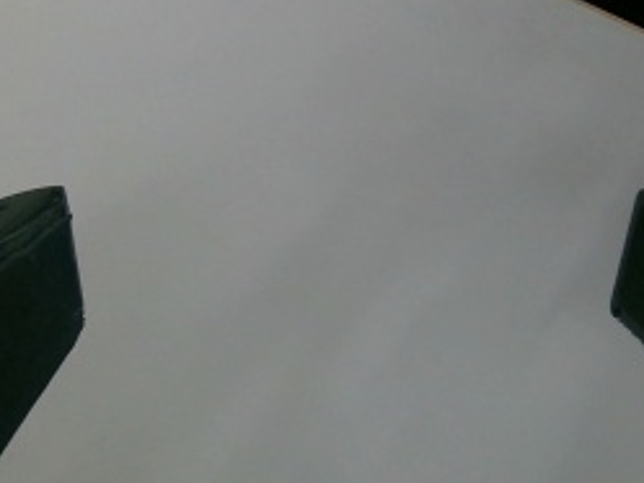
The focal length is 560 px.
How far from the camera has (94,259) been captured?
259 mm

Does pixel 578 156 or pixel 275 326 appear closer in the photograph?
pixel 275 326

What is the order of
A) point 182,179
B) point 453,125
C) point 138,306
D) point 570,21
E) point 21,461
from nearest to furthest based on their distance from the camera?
point 21,461 < point 138,306 < point 182,179 < point 453,125 < point 570,21

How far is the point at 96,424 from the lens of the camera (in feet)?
0.720

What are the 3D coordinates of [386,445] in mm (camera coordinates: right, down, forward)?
(25, 80, 224)

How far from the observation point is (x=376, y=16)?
1.204ft

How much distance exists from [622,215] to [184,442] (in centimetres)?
24.0

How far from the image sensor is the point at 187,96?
12.57 inches

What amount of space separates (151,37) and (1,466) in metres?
0.252

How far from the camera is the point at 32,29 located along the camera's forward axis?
1.117ft

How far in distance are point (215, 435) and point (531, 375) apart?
5.27 inches

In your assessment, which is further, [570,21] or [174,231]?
[570,21]

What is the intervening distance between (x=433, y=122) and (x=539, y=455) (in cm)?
18.0

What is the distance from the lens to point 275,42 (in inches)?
13.70

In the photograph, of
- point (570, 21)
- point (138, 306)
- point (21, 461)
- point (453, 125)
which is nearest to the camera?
point (21, 461)

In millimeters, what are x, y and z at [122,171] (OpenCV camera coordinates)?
(-103, -36, 287)

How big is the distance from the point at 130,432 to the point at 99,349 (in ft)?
0.127

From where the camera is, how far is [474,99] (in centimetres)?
33.1

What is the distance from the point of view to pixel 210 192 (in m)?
0.284

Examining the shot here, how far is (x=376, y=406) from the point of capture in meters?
0.232

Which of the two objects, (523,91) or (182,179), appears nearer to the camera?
(182,179)

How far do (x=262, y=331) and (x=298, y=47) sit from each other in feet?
0.624

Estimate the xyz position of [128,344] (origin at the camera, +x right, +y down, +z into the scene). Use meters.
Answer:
(-0.082, 0.044, 0.238)
